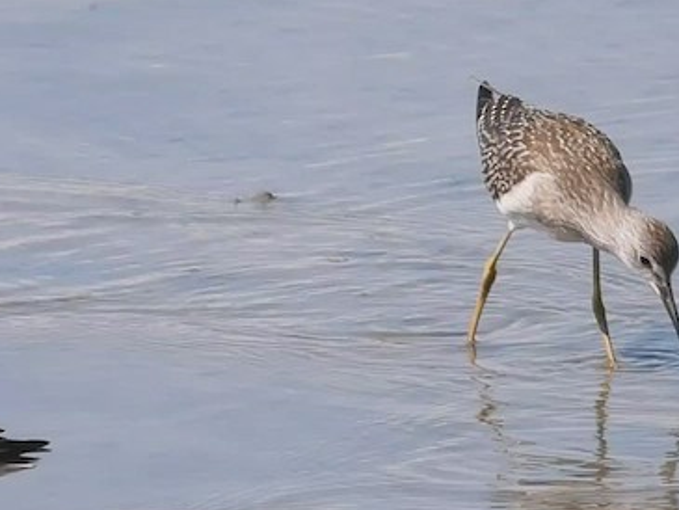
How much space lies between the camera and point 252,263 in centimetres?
1212

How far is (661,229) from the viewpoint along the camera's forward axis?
11.3m

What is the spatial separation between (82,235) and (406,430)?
268 centimetres

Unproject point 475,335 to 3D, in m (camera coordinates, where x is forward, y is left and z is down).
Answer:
(11.49, -0.57, 0.34)

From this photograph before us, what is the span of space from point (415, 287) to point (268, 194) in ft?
3.67

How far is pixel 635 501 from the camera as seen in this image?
30.8ft

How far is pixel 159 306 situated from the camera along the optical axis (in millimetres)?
11537

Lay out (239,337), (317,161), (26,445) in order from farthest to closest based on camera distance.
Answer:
1. (317,161)
2. (239,337)
3. (26,445)

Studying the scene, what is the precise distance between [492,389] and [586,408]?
438mm

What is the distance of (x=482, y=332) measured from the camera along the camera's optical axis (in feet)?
38.0

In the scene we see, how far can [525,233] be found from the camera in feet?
43.2

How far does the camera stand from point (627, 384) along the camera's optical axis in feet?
35.7

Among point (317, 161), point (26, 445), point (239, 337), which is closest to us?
point (26, 445)

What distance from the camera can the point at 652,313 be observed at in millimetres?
12032

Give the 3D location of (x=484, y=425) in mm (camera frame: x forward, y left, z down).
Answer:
(10317, -545, 640)

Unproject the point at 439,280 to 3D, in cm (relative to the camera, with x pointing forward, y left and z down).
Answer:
(1228, -45, 11)

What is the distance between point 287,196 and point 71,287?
1547mm

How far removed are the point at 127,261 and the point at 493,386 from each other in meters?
2.07

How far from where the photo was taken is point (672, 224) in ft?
41.4

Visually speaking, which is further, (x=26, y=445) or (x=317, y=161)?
(x=317, y=161)

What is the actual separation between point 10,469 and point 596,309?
3395 millimetres

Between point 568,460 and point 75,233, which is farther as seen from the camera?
point 75,233
